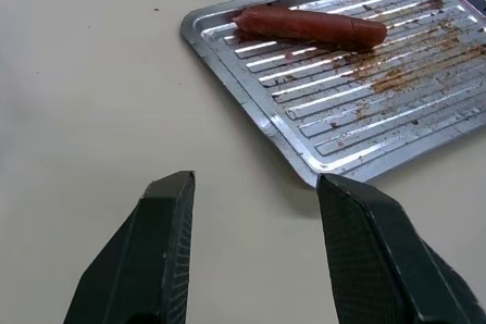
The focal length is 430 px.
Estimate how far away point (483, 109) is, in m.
0.24
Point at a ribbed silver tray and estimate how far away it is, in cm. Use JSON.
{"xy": [458, 65], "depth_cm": 26.1}
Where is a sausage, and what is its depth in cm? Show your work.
Location: (266, 22)
Opposite edges: (237, 16), (385, 37)
Apparent span = sqrt((385 - 237)**2 + (37 - 16)**2) = 149 px
True span ~ 8.8 cm
Depth = focal length * true span / apparent span = 430 * 8.8 / 149 = 25.4 cm
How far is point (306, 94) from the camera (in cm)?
22.8
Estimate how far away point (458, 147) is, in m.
0.22
